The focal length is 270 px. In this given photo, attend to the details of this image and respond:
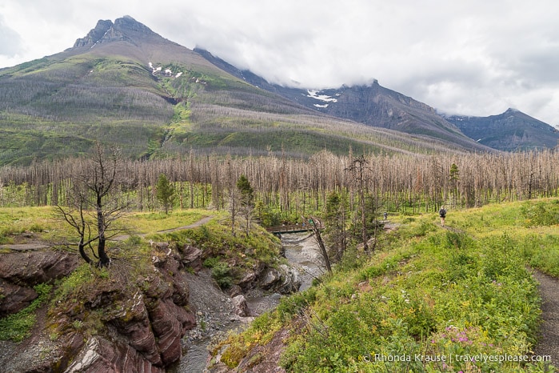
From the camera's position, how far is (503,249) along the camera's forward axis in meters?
12.1

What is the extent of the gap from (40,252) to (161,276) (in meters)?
8.66

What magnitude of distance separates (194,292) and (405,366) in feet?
93.1

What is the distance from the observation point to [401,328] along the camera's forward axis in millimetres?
6840

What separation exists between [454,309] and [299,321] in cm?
693

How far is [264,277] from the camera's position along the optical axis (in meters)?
38.8

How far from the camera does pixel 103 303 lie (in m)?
18.1

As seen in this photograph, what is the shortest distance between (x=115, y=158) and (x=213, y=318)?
61.8 feet

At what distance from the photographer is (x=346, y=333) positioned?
27.8 feet

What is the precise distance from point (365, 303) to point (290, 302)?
690 centimetres

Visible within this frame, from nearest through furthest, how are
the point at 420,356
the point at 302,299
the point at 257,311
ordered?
1. the point at 420,356
2. the point at 302,299
3. the point at 257,311

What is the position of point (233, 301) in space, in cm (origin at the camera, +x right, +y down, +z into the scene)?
(-538, 1356, 3147)

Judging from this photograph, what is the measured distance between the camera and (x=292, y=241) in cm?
6725

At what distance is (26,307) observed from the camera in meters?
16.5

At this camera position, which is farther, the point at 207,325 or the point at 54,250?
the point at 207,325

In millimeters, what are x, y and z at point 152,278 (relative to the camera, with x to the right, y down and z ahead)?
(-10598, 7698, 22203)

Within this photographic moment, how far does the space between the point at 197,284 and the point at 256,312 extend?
7721 mm

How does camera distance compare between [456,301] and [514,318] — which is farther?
[456,301]

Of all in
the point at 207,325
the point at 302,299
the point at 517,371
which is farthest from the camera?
the point at 207,325

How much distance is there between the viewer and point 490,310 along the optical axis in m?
7.48

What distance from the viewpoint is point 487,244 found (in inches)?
530

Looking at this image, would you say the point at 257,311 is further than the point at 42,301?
Yes

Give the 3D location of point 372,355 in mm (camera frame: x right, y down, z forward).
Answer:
(2487, 4534, 7141)
